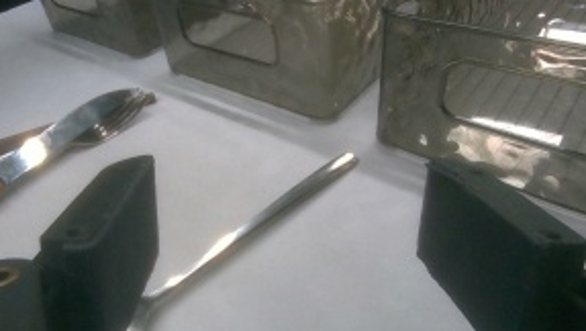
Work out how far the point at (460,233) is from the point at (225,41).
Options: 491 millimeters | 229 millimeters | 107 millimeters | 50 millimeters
229 millimeters
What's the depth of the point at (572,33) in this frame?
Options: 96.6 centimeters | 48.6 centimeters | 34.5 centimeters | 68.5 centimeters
34.5 centimeters
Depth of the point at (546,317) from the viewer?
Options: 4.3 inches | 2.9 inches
2.9 inches
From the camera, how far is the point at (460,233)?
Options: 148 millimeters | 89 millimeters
89 millimeters
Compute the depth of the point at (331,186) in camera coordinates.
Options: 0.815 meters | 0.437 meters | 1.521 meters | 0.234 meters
0.234 meters
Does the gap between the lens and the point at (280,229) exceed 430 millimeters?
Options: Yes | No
No
